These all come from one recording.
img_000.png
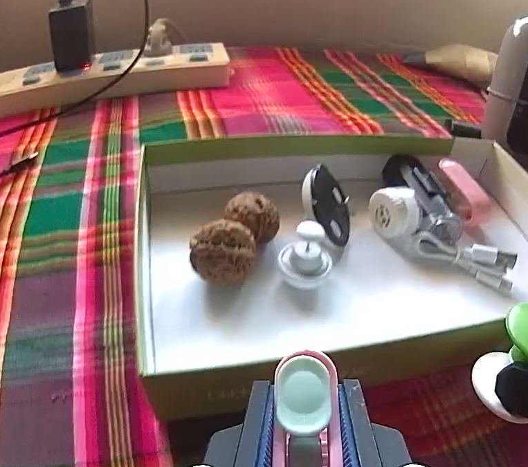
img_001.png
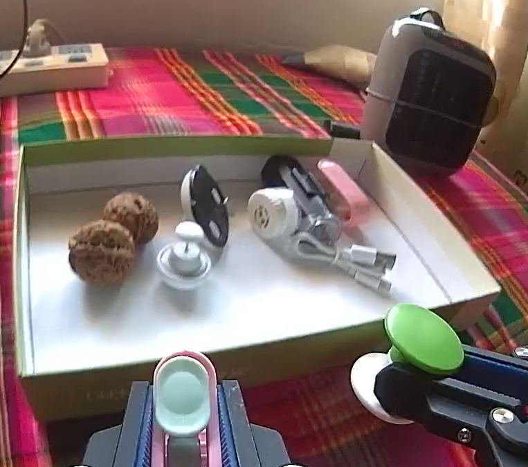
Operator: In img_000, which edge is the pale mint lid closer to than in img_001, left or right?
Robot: right
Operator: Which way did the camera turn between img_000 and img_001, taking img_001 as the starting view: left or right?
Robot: left
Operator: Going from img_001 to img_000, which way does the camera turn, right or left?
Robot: left
